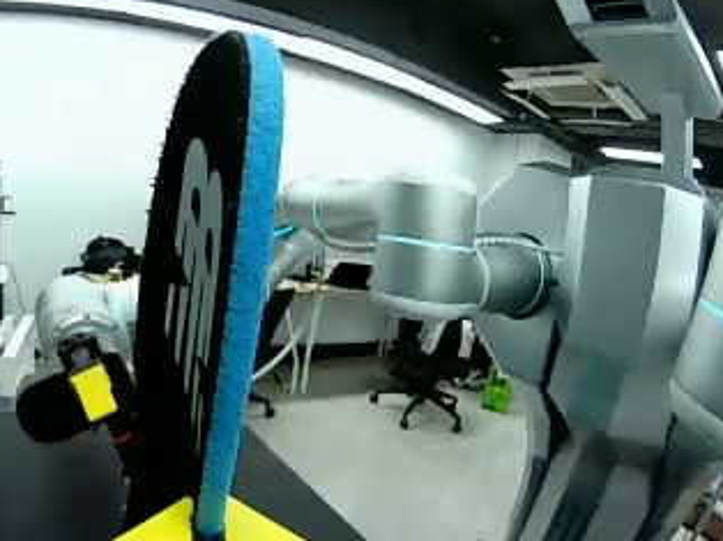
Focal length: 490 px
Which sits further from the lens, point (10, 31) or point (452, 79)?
point (452, 79)
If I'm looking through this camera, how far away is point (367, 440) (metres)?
2.75
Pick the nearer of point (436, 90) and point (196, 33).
point (196, 33)
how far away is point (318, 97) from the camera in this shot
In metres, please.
3.79
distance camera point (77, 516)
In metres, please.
0.57
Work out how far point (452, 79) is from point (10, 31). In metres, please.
3.51
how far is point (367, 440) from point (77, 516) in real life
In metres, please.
2.32
